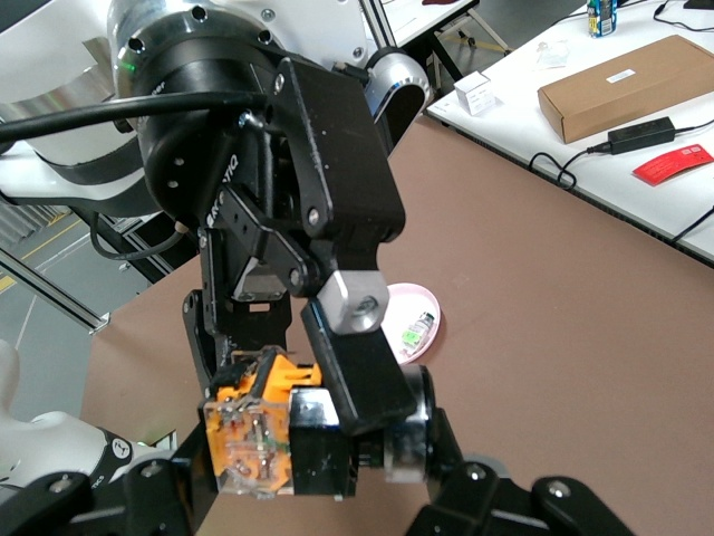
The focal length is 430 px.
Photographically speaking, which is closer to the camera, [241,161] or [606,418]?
[241,161]

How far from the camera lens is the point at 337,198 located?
5.29 inches

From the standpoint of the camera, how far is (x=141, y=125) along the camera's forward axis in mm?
192

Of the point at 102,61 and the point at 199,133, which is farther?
the point at 102,61

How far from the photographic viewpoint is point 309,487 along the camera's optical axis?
12.7 cm

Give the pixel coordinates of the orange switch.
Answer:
(259,430)

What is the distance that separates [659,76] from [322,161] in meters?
0.985

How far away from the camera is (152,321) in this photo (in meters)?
1.181

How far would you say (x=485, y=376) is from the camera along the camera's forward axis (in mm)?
673

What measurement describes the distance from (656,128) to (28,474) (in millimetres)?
1177

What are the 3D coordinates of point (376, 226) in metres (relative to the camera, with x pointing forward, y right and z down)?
(0.142, 0.005, -0.014)

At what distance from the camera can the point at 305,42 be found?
22.8cm

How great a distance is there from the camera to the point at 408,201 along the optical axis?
104.9cm

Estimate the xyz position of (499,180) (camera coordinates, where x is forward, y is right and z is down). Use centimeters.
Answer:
(96.2, 31.1, -20.0)

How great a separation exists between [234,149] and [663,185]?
2.707 feet

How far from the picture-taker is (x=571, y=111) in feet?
2.896

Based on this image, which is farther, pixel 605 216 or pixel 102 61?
pixel 605 216

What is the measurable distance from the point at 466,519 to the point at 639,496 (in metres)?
0.547
